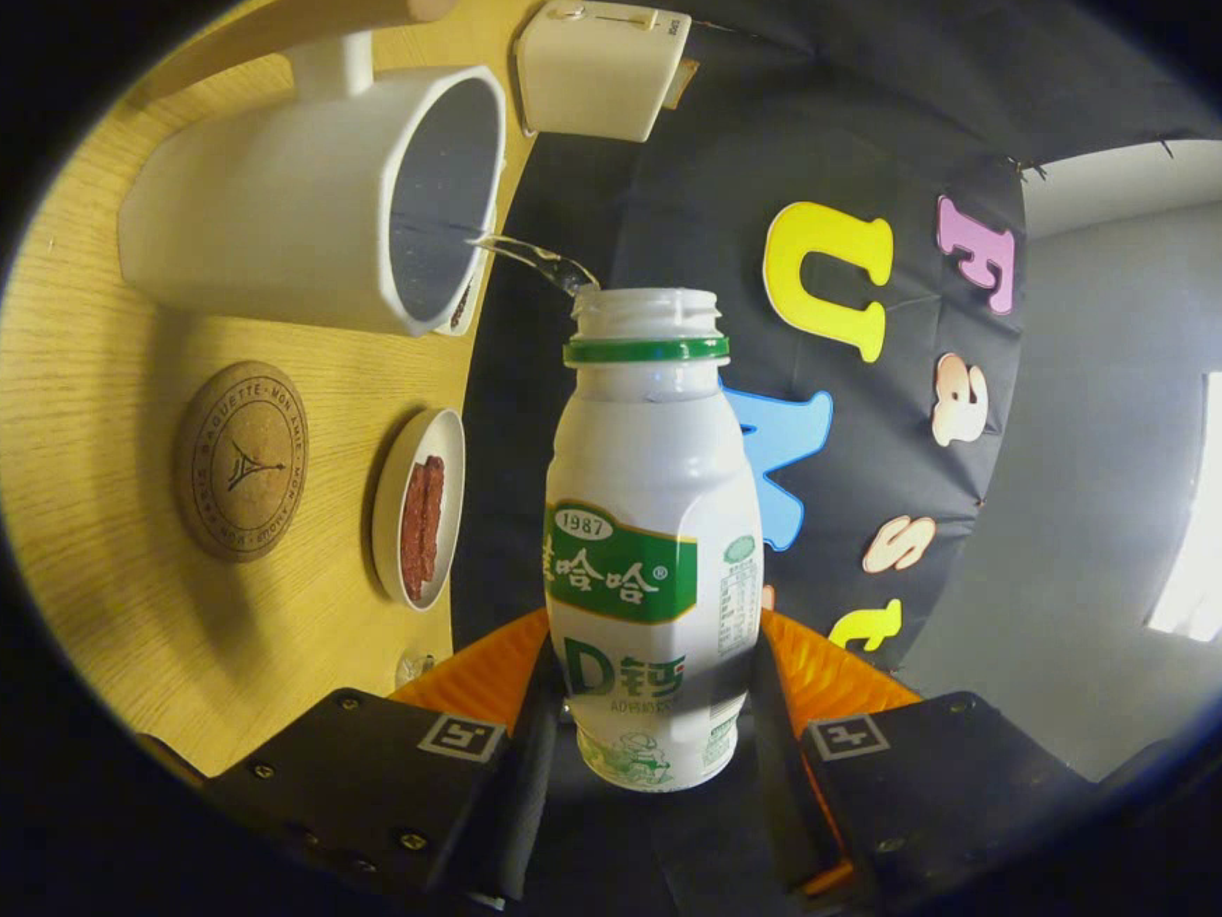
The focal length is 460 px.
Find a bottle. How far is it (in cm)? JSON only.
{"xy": [654, 529], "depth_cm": 9.1}
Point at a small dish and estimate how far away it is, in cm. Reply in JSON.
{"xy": [410, 452], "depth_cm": 31.1}
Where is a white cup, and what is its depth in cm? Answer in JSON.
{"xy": [311, 205], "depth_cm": 6.0}
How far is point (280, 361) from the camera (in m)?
0.16
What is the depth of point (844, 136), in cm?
82.8
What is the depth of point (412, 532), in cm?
33.7
